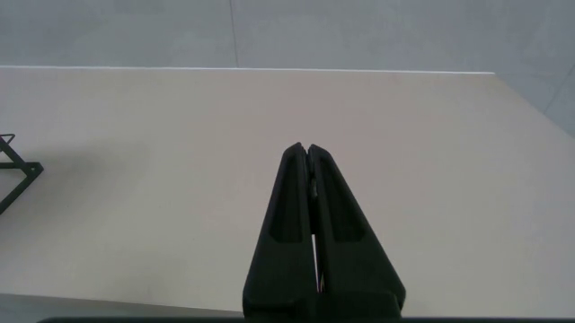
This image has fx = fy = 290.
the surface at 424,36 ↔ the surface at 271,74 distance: 36.8 centimetres
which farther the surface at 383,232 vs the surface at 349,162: the surface at 349,162
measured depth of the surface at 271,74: 69.7 centimetres
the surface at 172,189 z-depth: 39.6 centimetres
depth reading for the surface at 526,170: 41.0 centimetres
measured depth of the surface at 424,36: 67.7 centimetres
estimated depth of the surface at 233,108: 56.7 centimetres
